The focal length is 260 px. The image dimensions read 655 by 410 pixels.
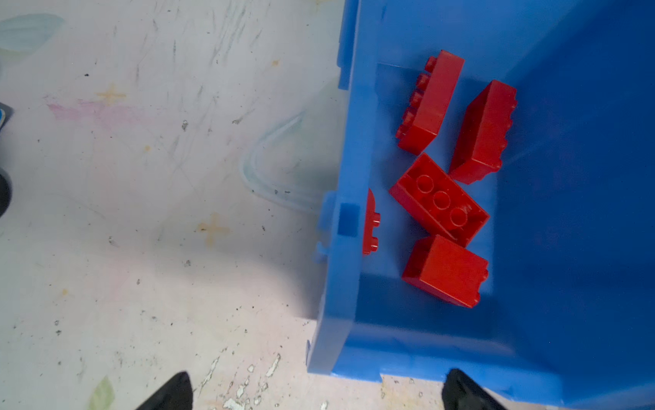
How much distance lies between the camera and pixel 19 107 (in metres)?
0.203

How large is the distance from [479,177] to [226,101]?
20.8cm

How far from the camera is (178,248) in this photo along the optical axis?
18.9cm

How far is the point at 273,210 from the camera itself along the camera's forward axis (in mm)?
201

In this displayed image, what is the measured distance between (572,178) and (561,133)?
30mm

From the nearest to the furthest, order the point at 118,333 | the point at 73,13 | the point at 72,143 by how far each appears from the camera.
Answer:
1. the point at 118,333
2. the point at 72,143
3. the point at 73,13

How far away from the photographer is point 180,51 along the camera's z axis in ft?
0.740

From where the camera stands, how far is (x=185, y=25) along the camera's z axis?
0.232 metres

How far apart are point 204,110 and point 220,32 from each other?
7.0cm

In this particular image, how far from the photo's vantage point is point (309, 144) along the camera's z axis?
216mm

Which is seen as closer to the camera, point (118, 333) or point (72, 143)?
point (118, 333)

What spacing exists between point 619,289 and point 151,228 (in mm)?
273

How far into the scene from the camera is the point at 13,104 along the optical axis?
20.3cm

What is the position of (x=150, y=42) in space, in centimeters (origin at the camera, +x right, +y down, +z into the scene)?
(-15.1, -12.9, 22.5)

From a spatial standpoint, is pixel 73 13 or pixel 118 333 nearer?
pixel 118 333

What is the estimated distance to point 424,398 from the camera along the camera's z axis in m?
0.180

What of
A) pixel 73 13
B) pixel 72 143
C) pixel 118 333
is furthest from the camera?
pixel 73 13

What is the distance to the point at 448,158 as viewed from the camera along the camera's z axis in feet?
0.714

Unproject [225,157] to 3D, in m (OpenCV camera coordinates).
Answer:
(-0.083, -0.035, 0.208)

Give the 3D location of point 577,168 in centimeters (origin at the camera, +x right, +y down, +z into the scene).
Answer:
(13.7, -1.8, 15.0)

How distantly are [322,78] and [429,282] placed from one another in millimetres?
177

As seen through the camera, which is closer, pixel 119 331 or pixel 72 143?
pixel 119 331

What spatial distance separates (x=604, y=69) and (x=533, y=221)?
0.082m
